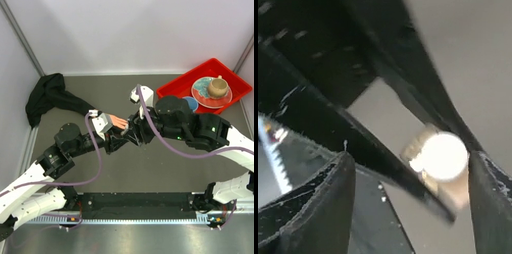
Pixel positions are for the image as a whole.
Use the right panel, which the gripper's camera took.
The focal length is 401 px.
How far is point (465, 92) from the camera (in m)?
0.542
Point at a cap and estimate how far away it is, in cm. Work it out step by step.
Pixel: (442, 154)
Edge pixels: (426, 174), (460, 140)
Size in pixels = sqrt((460 - 426)^2 + (174 - 140)^2) = 48 px
Physical size ≈ 2.0 cm
Depth = focal length * physical size / size in pixels = 401 * 2.0 / 48 = 16.7 cm
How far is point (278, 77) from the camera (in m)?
0.125
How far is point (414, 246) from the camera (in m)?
0.498
